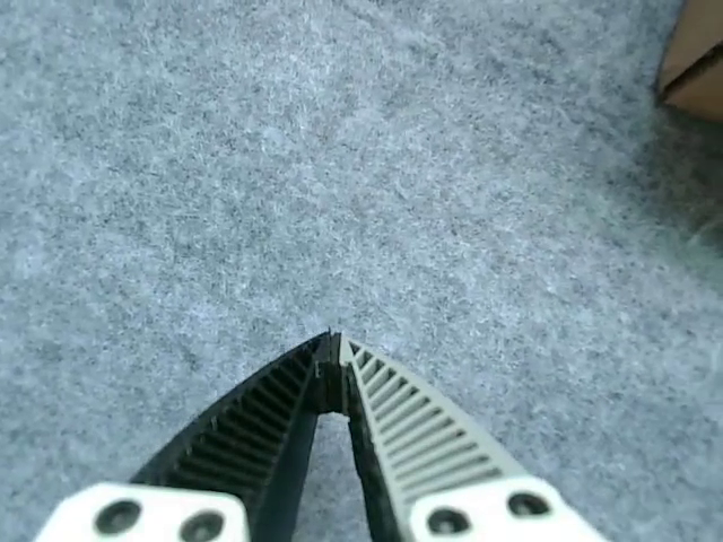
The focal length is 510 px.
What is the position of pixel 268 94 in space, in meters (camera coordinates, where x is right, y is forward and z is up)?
(-0.023, 0.140, 0.047)

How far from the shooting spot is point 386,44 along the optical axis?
14.3 cm

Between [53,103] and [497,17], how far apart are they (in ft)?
0.407

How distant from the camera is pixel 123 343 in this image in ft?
0.431

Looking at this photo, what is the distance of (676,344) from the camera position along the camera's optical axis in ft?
0.463

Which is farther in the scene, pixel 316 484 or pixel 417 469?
pixel 316 484

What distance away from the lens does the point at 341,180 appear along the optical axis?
139 mm

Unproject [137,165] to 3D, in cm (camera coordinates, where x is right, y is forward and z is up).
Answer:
(-5.7, 13.6, 2.6)

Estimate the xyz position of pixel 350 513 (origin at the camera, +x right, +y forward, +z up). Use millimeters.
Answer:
(-1, 131, -63)

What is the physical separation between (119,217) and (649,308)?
145 mm

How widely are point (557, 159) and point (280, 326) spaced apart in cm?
8.9

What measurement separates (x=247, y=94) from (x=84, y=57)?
4.4 centimetres

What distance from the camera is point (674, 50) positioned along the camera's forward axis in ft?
0.467

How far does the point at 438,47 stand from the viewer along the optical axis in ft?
0.475

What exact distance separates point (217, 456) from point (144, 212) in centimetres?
7.5

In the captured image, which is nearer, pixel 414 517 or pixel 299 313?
pixel 414 517

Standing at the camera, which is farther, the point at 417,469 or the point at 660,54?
the point at 660,54

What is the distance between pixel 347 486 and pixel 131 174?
0.323 ft

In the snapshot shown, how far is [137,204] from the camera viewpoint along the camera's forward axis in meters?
0.135

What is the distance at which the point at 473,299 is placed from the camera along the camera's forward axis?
5.45 inches

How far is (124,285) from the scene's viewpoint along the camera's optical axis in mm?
133
